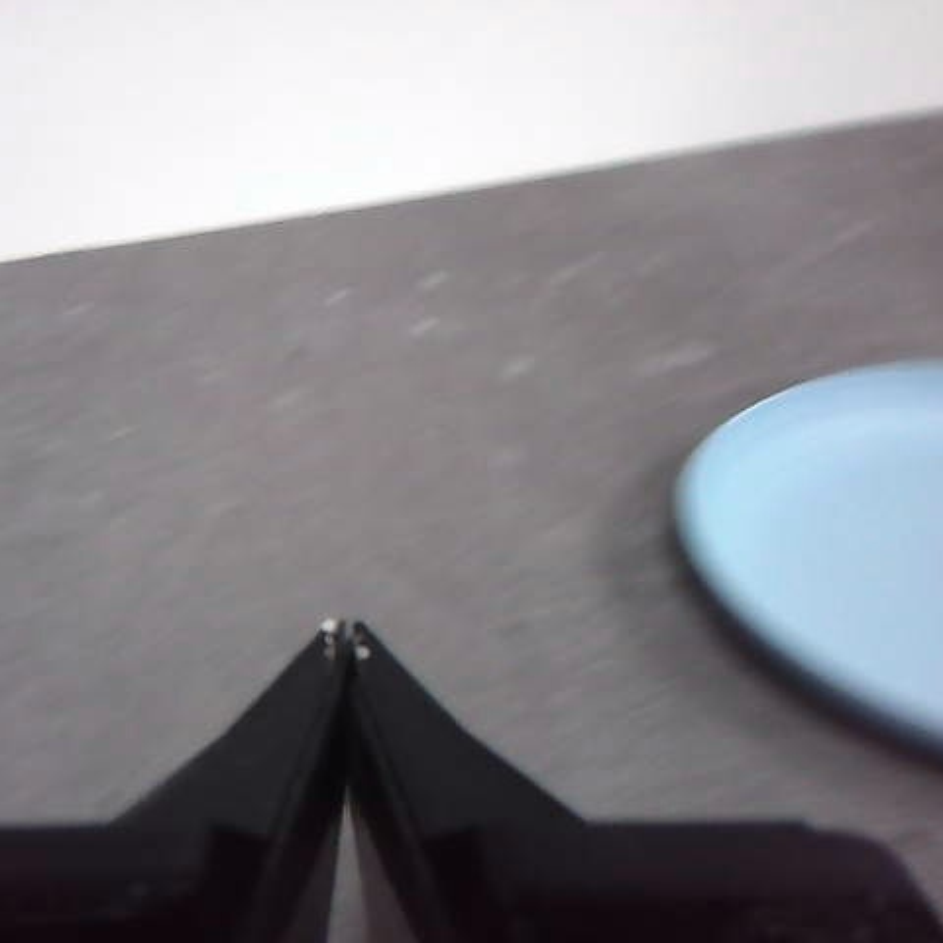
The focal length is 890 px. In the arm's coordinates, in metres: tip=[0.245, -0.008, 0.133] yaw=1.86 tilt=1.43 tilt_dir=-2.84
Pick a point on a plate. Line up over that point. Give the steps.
Plate: pixel (816, 505)
Spot straight below the gripper: below the picture
Error right in the picture ≈ 0.164 m
Error up in the picture ≈ 0.194 m
Picture right, in the arm's axes = (cos(yaw), sin(yaw)) = (cos(1.86), sin(1.86)) = (-0.285, 0.958)
Picture up, in the arm's axes = (-sin(yaw), cos(yaw)) = (-0.958, -0.285)
Move = error right × picture right + error up × picture up = 0.164 × (-0.285, 0.958) + 0.194 × (-0.958, -0.285) = (-0.233, 0.102) m
Target = tip + move = (0.245, -0.008) + (-0.233, 0.102) = (0.012, 0.094) m
Length of the move = √((-0.233)² + 0.102²) = 0.254 m
Lined up before moving (within 0.02 m)? 0.254 ≥ 0.02, so no
